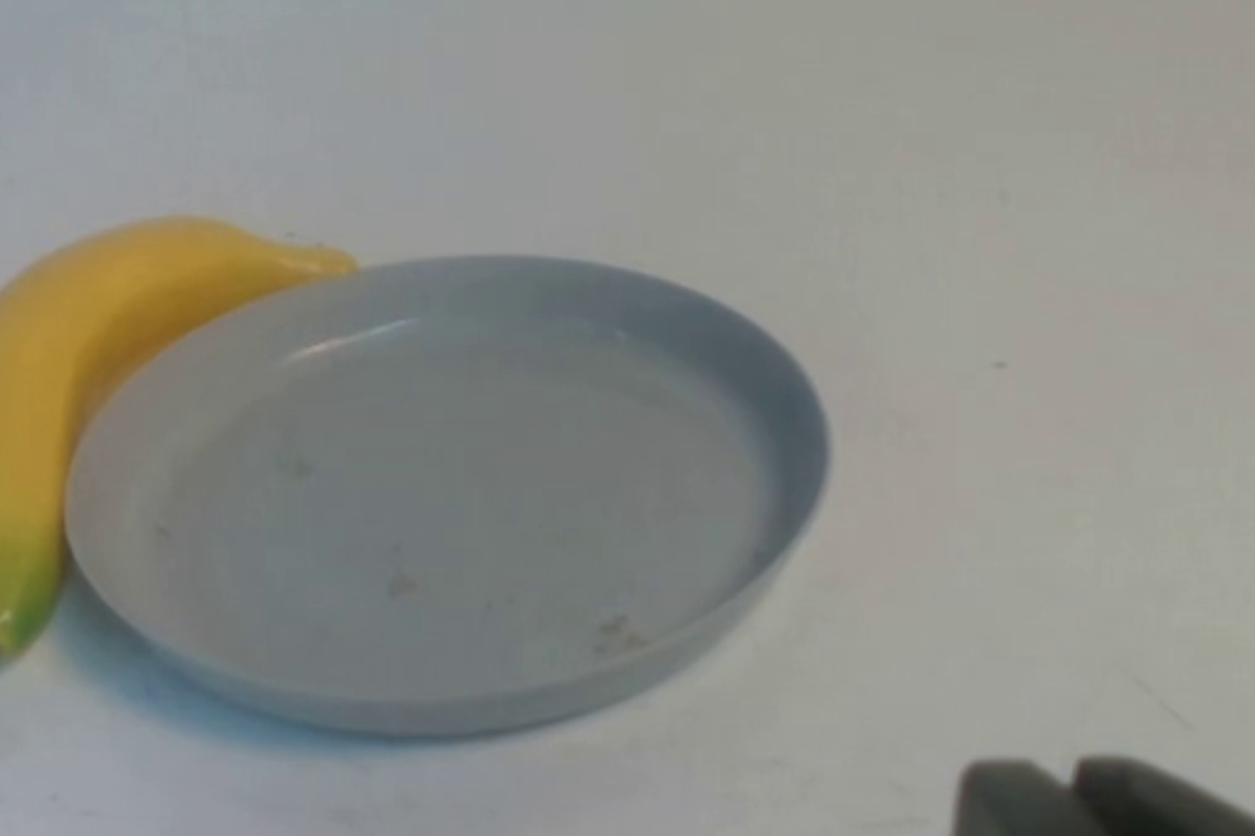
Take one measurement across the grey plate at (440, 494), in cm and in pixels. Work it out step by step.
Actual size ≈ 17.7 cm
Edges: (70, 495), (817, 495)
Size in pixels = 817 - 70 = 747 px
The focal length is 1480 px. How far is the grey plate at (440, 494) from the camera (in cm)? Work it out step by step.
Depth = focal length × actual size / size in pixels = 1480 × 17.7 / 747 = 35.1 cm
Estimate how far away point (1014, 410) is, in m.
0.393
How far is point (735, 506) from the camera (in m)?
0.359
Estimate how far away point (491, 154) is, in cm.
52.8
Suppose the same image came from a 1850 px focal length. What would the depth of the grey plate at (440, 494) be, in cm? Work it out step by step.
Depth = focal length × actual size / size in pixels = 1850 × 17.7 / 747 = 43.8 cm
